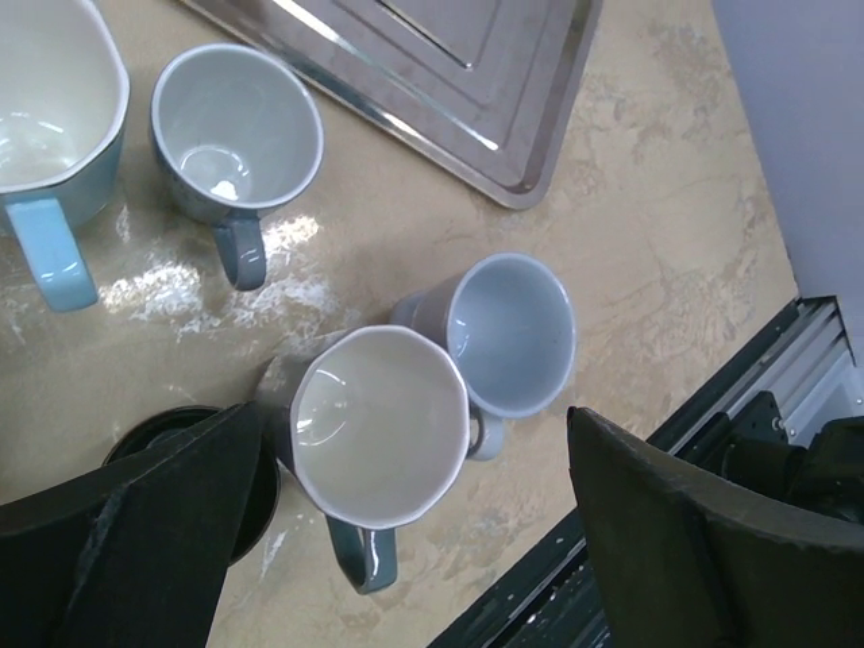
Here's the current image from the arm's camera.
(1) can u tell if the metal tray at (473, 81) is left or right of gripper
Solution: right
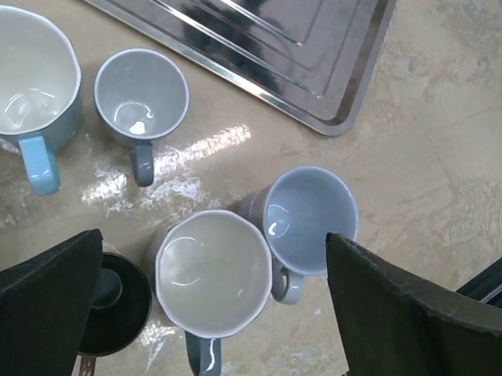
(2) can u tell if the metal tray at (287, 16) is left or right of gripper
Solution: right
